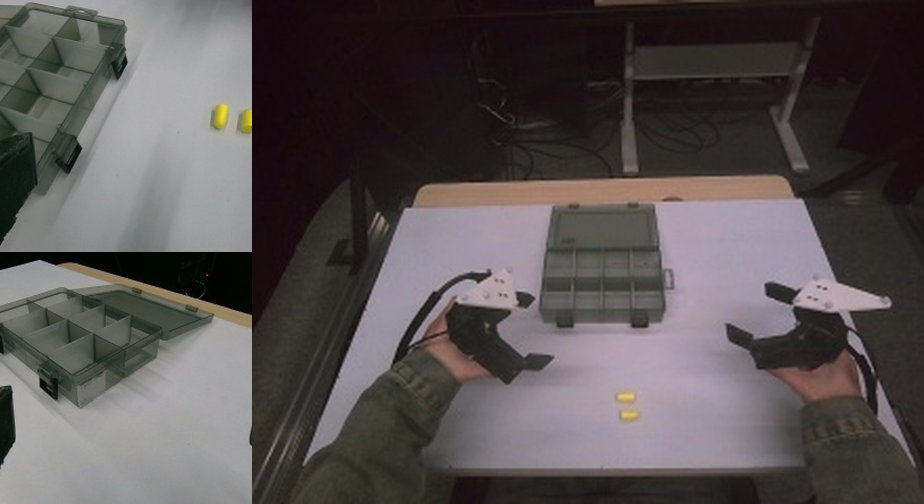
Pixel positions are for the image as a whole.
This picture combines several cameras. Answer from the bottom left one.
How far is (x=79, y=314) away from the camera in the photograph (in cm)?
31.1

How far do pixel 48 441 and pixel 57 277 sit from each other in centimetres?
44.3

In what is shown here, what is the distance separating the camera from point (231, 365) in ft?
0.989

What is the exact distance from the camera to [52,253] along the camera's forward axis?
105.6cm

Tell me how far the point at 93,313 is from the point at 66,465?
20.4 centimetres

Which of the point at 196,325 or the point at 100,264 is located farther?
the point at 100,264

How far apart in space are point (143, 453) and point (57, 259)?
1111 mm

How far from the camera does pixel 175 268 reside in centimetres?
138.0

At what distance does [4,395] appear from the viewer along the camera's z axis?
0.081m

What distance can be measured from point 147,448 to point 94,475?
0.161 feet

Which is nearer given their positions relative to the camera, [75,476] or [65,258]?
[75,476]

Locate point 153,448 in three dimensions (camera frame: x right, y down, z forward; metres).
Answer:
(0.023, 0.059, 0.209)

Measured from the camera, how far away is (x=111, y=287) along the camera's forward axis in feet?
1.593

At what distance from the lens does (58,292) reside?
0.379m

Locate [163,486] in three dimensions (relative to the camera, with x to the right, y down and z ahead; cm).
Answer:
(2.8, 8.0, 18.5)

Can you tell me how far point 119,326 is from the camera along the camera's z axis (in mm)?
301

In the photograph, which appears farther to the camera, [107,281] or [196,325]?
[107,281]
